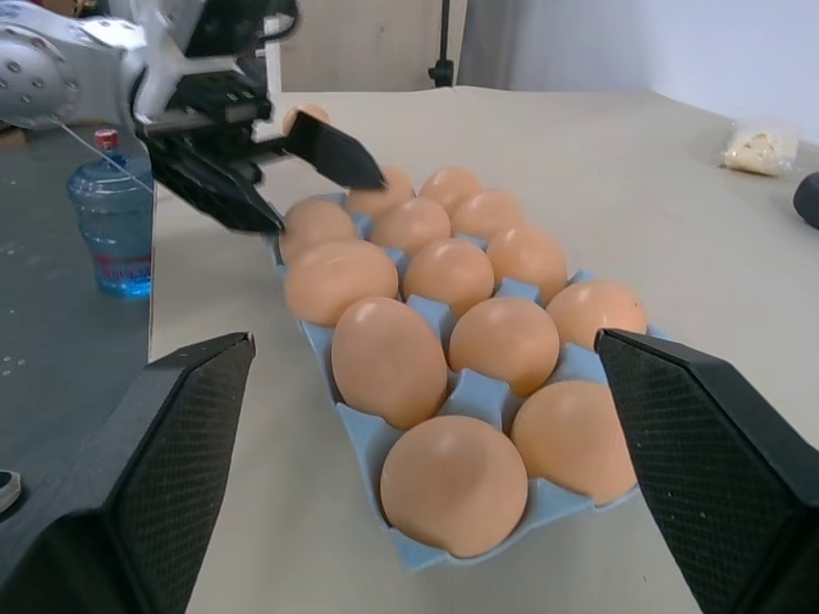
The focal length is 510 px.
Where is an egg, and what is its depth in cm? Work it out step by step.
Position in the image: (453, 476)
Opposite edges: (386, 457), (524, 510)
Size in pixels = sqrt((524 - 386)^2 + (510 - 457)^2) = 148 px
Actual size: about 4.2 cm
Distance from the camera = focal length * actual size / size in pixels = 510 * 4.2 / 148 = 14.5 cm
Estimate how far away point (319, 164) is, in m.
0.295
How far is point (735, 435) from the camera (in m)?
0.064
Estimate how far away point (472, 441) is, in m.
0.148
